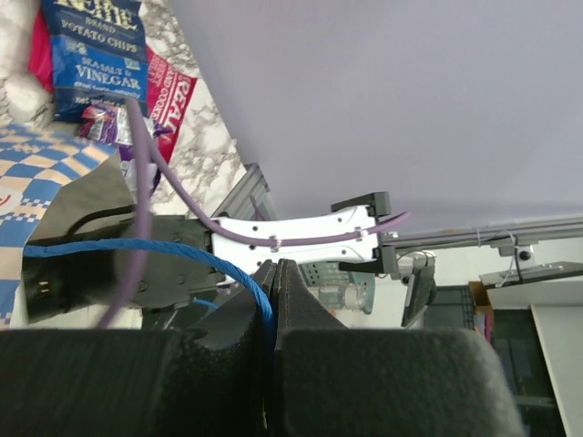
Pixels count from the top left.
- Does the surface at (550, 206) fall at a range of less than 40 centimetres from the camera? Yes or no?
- no
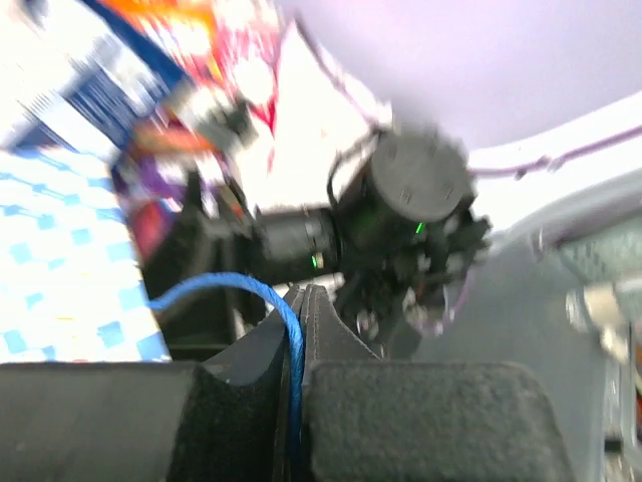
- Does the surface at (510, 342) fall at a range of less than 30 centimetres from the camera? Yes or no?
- no
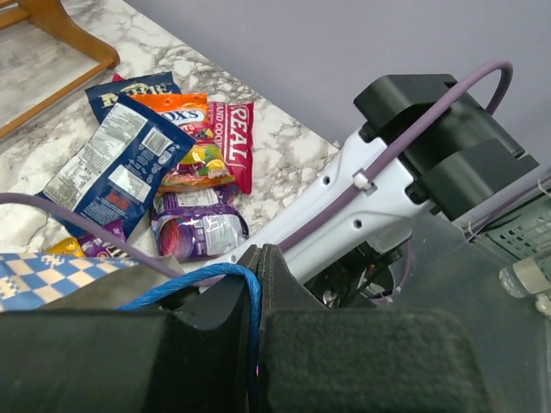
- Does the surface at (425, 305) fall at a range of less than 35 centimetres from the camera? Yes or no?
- no
